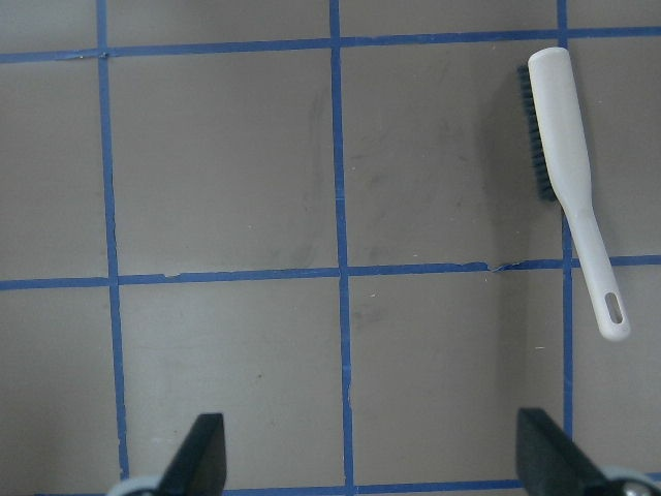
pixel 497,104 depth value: 50 cm
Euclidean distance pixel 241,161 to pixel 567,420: 45 cm
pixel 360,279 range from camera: 51 cm
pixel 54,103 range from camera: 50 cm
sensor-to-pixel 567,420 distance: 52 cm
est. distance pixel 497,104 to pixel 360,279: 23 cm
